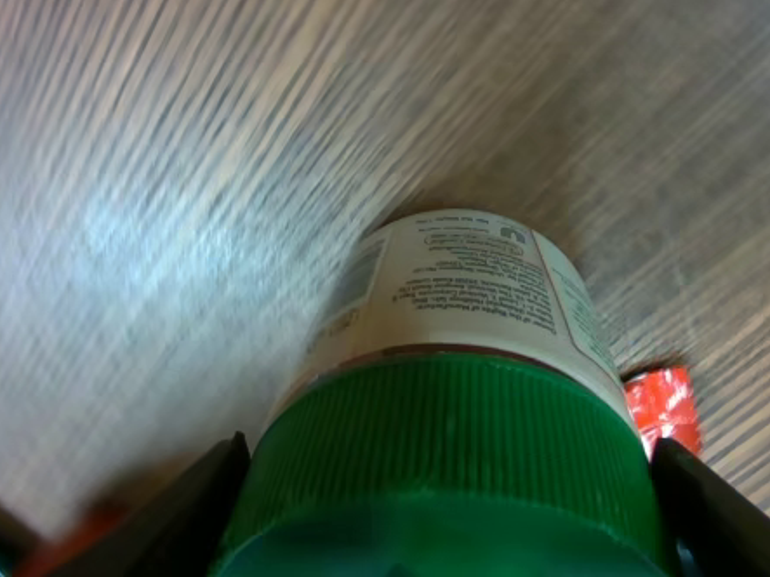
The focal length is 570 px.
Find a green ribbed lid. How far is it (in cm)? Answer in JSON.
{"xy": [447, 464], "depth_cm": 6.3}
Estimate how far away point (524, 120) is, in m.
0.124
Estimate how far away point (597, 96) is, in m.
0.121
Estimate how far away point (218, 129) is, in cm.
12.8
